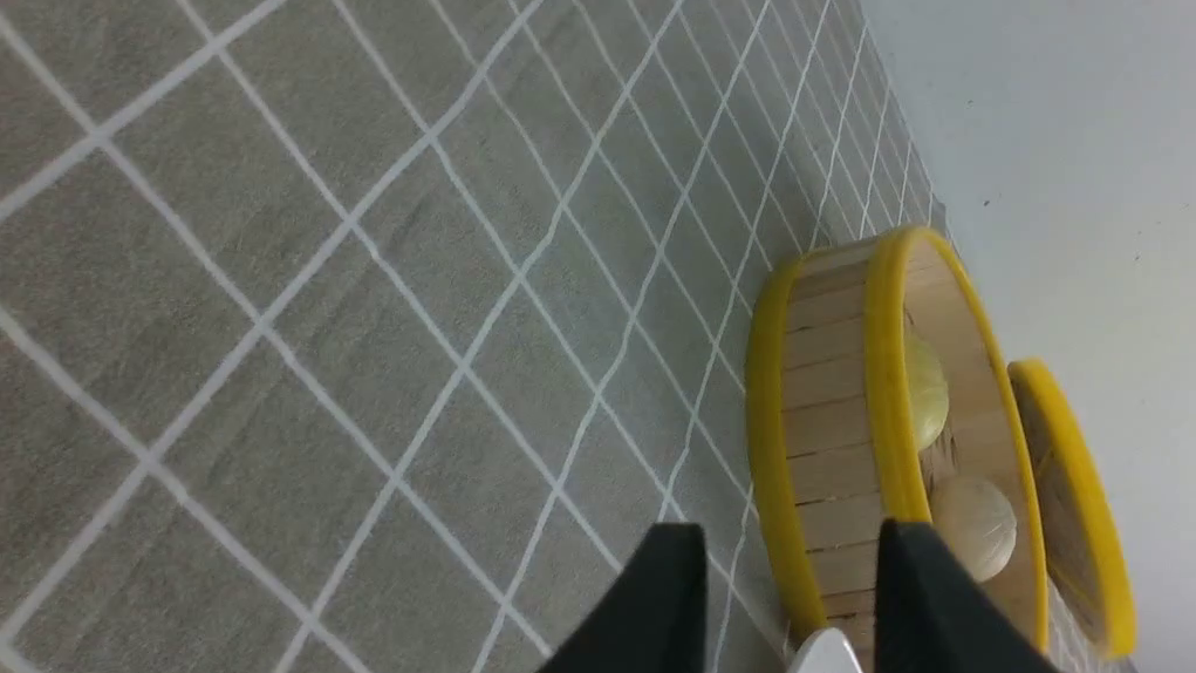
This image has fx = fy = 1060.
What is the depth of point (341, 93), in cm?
25.1
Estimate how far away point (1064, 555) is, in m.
0.726
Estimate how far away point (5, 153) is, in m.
0.173
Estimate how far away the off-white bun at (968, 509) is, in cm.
51.5
